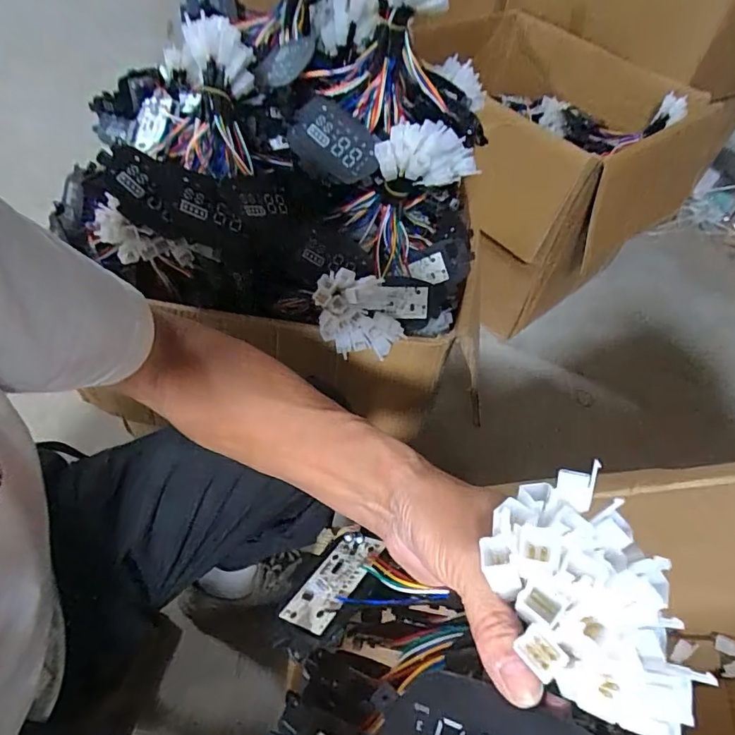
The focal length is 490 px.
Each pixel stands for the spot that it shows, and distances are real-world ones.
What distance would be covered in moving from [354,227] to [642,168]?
25.82 inches

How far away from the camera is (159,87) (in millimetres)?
636

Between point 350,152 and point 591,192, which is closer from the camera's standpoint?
point 350,152

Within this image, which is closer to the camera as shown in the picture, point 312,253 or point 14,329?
point 14,329

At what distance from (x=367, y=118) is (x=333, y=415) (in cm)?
42.4

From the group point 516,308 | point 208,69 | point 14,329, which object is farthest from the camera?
point 516,308

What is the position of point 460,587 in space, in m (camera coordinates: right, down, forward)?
(0.046, 0.109, 0.240)

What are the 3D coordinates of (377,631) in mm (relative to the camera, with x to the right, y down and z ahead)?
(7, 177, 327)

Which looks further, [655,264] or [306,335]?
[655,264]

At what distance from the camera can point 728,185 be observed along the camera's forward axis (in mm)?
1494

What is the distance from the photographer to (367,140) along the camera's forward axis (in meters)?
0.549

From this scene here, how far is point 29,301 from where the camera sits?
273mm

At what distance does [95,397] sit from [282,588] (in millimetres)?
385

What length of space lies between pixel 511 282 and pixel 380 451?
843 mm

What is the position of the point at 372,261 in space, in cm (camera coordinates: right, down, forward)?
(0.7, -13.5, 62.0)

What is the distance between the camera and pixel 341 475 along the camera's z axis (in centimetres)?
31.7

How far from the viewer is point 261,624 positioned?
28.46 inches

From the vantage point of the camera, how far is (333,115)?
55.2 centimetres

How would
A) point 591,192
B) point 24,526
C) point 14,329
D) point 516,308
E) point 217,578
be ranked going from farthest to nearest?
point 516,308 → point 591,192 → point 217,578 → point 24,526 → point 14,329

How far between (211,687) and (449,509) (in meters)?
0.662

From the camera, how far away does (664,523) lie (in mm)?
542

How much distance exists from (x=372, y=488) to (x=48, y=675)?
332mm

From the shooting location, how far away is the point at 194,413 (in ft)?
1.218
